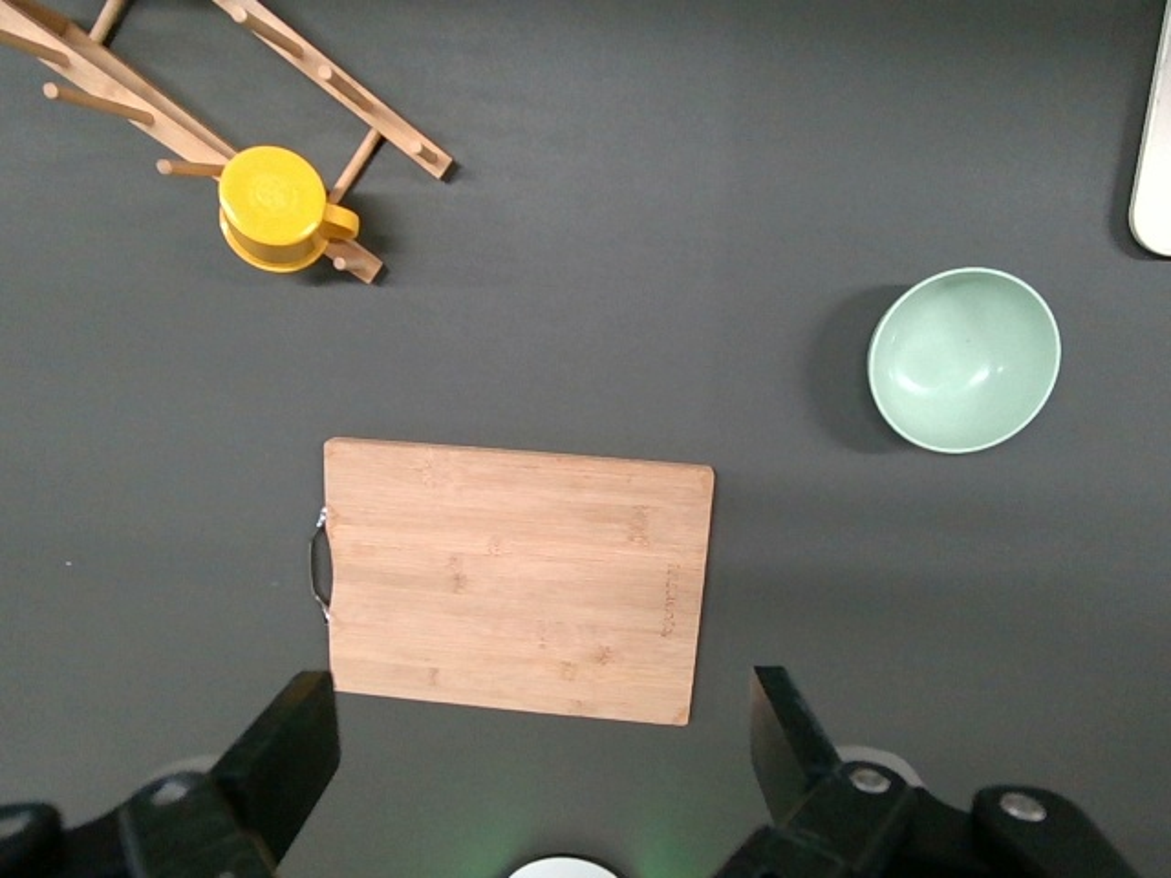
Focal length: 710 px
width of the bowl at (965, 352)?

approx. 135 mm

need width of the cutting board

approx. 324 mm

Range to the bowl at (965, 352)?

approx. 552 mm

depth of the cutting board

approx. 615 mm

